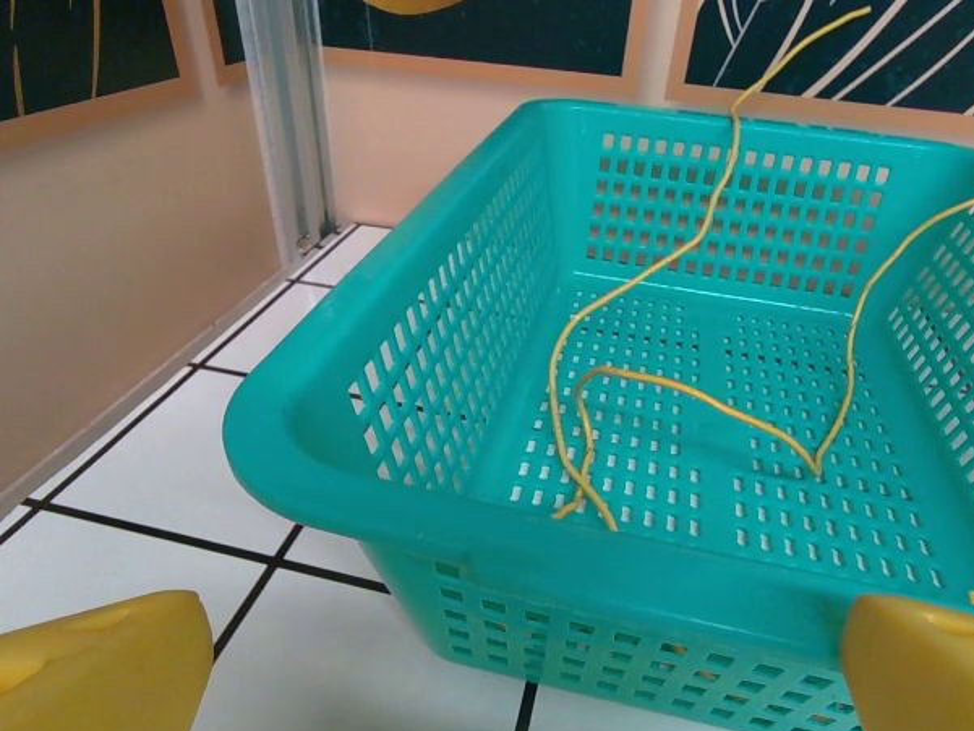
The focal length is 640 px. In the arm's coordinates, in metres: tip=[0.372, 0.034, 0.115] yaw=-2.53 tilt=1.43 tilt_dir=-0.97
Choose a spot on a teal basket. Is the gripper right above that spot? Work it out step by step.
Teal basket: at (391, 428)
Going straight down, the gripper lands: below the picture
Gap right in the picture: about -0.036 m
Gap up in the picture: about 0.092 m
Picture right, in the arm's axes = (cos(yaw), sin(yaw)) = (cos(-2.53), sin(-2.53)) = (-0.819, -0.574)
Picture up, in the arm's axes = (-sin(yaw), cos(yaw)) = (0.574, -0.819)
Move = gap right * picture right + gap up * picture up = -0.036 * (-0.819, -0.574) + 0.092 * (0.574, -0.819) = (0.082, -0.055) m
Target = tip + move = (0.372, 0.034) + (0.082, -0.055) = (0.454, -0.021) m
Length of the move = sqrt(0.082^2 + (-0.055)^2) = 0.099 m
Lined up (within 0.02 m)? 0.099 >= 0.02, so no
